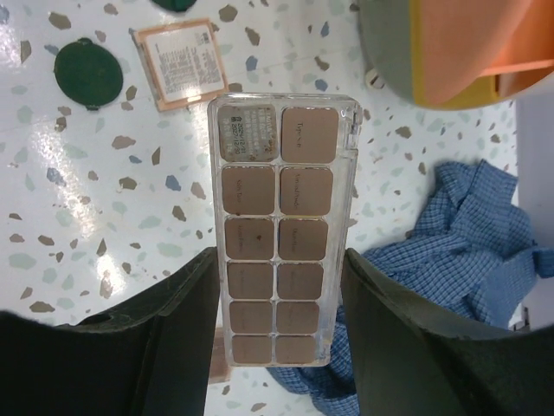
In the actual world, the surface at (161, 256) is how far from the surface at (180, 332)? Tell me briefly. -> My estimate is 0.290 meters.
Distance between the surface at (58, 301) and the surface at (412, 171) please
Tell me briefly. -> My estimate is 0.433 meters.
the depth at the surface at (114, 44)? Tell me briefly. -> It's about 0.302 meters away.
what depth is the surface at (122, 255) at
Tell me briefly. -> About 0.344 meters from the camera.
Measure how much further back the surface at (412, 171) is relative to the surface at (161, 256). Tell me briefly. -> 0.090 meters.
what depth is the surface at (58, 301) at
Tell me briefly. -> About 0.332 meters from the camera.
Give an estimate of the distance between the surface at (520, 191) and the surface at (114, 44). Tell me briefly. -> Roughly 0.598 meters in a straight line.
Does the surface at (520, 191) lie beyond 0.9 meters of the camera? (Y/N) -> N.
